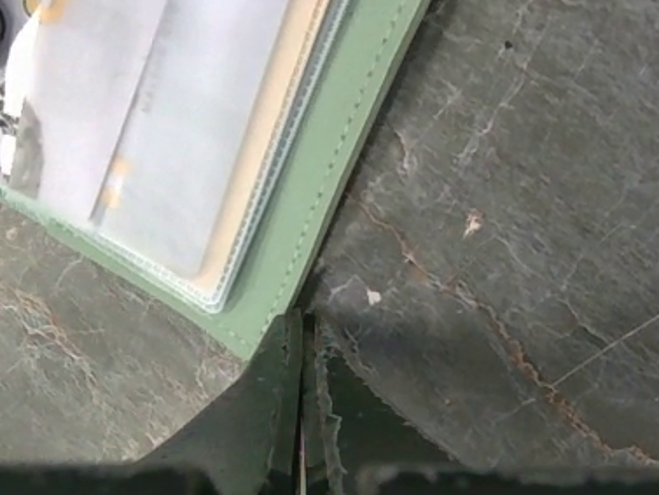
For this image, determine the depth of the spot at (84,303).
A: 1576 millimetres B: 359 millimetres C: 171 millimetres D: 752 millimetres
C: 171 millimetres
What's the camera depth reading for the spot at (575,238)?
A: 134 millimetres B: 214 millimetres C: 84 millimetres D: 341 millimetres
A: 134 millimetres
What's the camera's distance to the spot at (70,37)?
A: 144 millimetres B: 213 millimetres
A: 144 millimetres
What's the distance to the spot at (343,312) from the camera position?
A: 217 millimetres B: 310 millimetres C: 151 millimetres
C: 151 millimetres
